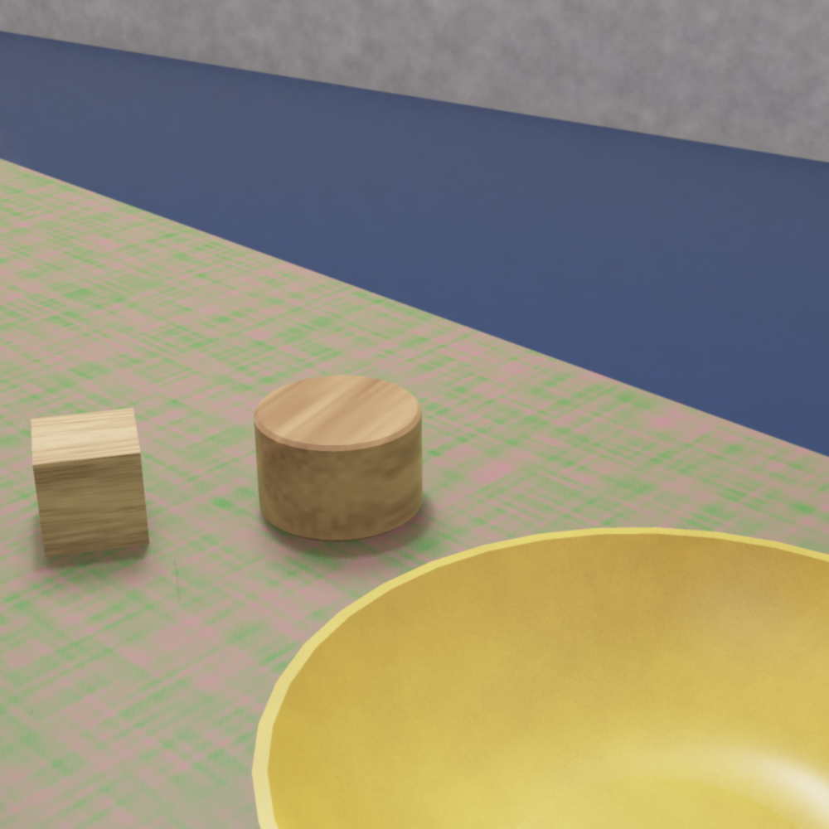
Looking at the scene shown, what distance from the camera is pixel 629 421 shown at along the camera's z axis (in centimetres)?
54.3

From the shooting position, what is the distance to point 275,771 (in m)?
0.314

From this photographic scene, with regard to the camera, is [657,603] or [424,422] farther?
[424,422]

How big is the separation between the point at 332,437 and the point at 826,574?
0.505ft

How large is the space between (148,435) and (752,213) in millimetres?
2958

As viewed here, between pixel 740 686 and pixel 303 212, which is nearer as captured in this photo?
pixel 740 686

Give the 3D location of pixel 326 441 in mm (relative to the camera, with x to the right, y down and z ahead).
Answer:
(-26, 8, 460)

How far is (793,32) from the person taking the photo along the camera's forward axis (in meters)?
3.599

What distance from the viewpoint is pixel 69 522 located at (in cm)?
46.3

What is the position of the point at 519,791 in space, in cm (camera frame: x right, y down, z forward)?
(2.4, 8.7, 36.2)

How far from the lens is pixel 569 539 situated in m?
0.390

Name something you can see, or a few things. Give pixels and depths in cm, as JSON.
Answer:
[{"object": "cube", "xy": [89, 482], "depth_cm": 45.9}]

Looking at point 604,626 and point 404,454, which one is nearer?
point 604,626

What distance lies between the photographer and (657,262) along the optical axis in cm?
308.8

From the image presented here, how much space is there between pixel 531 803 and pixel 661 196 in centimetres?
319.0

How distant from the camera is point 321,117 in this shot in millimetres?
4071

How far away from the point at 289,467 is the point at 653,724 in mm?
141

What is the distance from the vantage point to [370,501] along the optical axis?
46.7 cm
